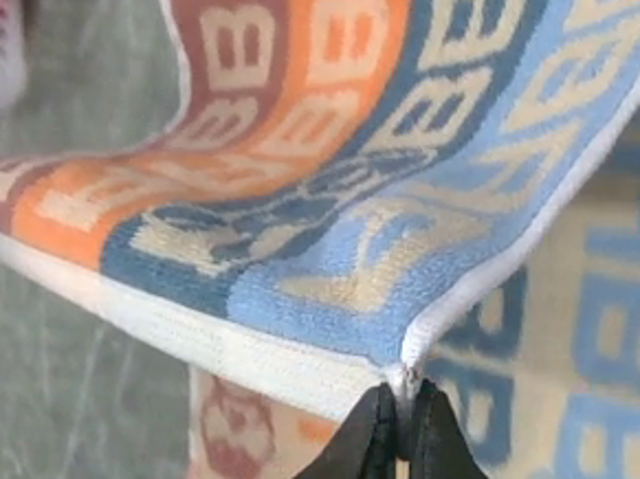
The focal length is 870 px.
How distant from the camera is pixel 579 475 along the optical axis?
268mm

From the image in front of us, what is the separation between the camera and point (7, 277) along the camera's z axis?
0.547m

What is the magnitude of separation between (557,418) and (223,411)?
0.173m

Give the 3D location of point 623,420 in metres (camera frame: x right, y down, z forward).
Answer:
(0.095, 0.057, 0.260)

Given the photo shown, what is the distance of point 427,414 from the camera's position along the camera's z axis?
0.124 metres

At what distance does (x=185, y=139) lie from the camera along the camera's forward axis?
1.253 ft

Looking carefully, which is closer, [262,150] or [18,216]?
[18,216]

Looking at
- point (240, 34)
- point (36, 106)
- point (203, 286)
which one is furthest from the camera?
point (36, 106)

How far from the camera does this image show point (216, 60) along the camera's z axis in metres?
0.388

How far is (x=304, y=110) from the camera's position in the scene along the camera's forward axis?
0.346 meters

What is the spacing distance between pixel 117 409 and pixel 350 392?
1.094ft

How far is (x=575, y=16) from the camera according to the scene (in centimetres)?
25.5

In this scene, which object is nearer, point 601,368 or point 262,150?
point 601,368

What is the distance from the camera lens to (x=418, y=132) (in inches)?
11.42

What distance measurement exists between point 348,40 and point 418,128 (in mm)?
62

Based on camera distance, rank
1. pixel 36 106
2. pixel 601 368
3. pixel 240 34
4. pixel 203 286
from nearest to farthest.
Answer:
pixel 203 286 < pixel 601 368 < pixel 240 34 < pixel 36 106

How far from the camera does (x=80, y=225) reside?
0.828 ft

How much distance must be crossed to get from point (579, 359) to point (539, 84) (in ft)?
0.291

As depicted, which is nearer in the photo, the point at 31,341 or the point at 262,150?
the point at 262,150

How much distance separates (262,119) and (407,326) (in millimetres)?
225

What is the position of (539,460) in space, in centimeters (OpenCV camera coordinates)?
(7.3, 7.3, 27.7)

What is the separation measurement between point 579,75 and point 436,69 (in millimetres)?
67

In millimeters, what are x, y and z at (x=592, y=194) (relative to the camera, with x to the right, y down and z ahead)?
(88, -15, 272)
